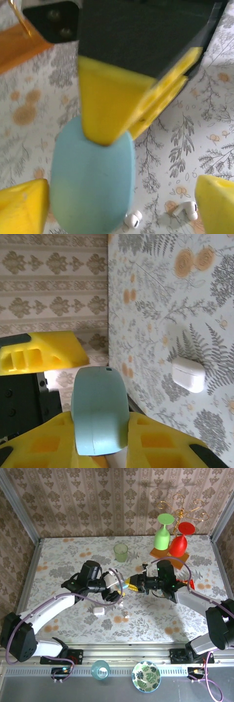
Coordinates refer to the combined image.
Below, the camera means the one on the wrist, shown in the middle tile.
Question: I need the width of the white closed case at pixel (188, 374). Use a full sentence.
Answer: Side to side, the width of the white closed case at pixel (188, 374) is about 5.1 centimetres.

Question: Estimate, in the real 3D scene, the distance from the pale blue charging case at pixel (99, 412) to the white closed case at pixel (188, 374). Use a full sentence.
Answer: Measured point to point, the pale blue charging case at pixel (99, 412) and the white closed case at pixel (188, 374) are 22.8 centimetres apart.

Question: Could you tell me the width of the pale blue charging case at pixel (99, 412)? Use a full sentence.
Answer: From the image, the width of the pale blue charging case at pixel (99, 412) is estimated at 2.5 centimetres.

